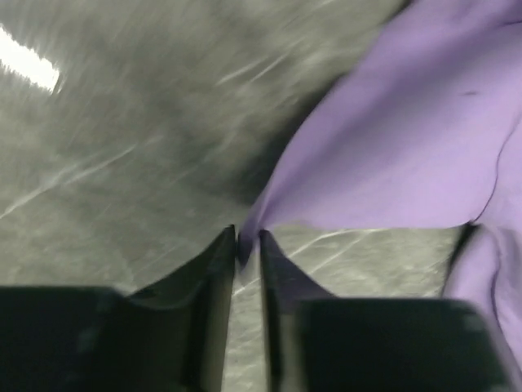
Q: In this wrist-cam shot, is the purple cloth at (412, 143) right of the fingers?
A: yes
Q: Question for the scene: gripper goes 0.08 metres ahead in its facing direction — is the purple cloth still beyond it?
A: no
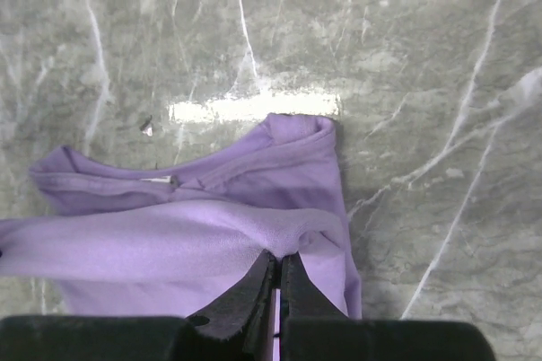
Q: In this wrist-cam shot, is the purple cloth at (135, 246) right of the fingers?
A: no
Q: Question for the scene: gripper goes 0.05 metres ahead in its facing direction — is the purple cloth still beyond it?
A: no
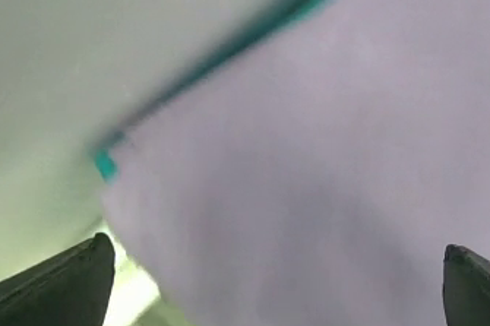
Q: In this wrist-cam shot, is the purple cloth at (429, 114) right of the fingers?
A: yes
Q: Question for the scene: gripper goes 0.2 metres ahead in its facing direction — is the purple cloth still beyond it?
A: no
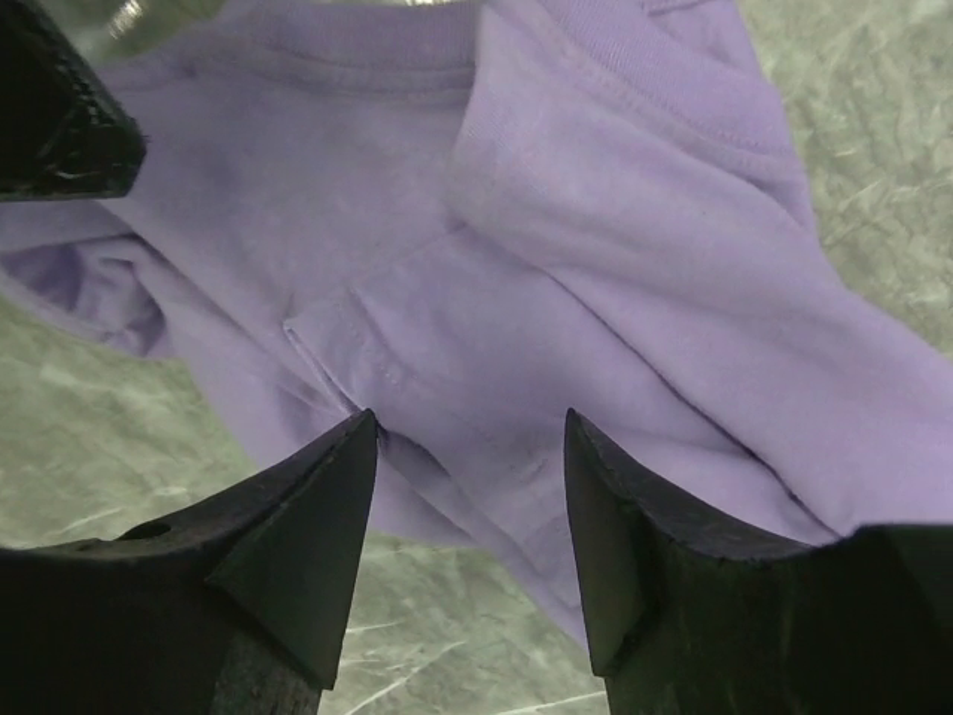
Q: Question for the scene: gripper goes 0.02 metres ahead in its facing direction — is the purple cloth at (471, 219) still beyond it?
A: yes
